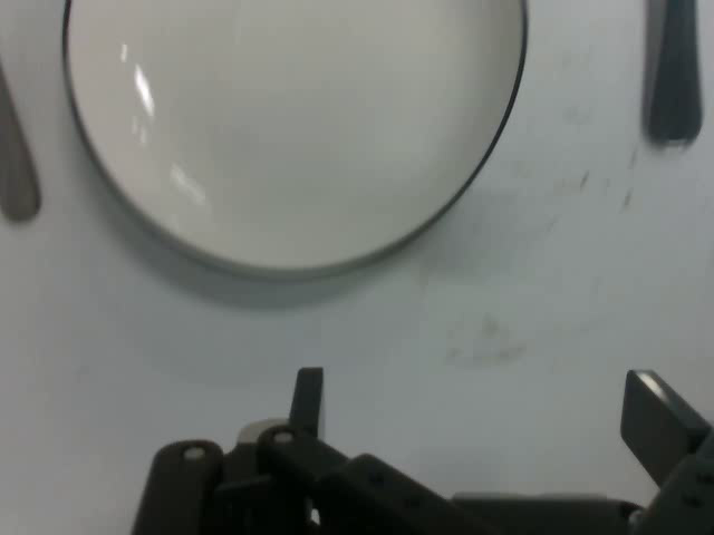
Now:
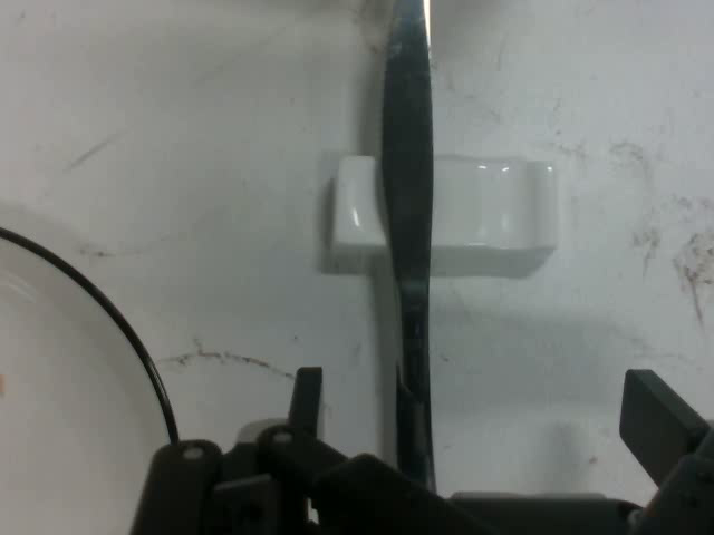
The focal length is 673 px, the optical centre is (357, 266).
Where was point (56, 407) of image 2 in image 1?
out of view
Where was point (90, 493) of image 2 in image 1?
[404, 52]
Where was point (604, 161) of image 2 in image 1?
out of view
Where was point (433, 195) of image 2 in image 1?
out of view
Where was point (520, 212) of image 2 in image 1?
out of view
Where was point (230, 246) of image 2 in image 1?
out of view
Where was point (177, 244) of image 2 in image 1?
out of view
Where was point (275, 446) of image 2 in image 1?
on the gripper
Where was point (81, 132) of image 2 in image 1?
out of view
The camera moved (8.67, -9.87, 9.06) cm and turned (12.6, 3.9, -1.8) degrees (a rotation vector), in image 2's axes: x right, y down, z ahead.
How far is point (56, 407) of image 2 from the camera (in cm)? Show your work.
Match in image 1: out of view, so can't triangulate
Estimated depth ~ 22.3 cm
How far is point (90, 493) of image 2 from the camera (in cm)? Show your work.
Match in image 1: (404, 52)
Lens distortion: small
Corrected for the turn = (404, 52) rotated by (-12.6, -3.9, 1.8) degrees = (361, 208)
Parallax in y = 208 - 493 = -285 px
Pixels from centre = 208 - 266 = -58 px
Depth = (focal length * move down - pixels from centre * move ahead) / parallax = (673 * (-9.87) - (-58) * 9.06) / (-285) = (-6642.51 - (-525.48)) / (-285) = -6117.03 / (-285) = 21.5 cm
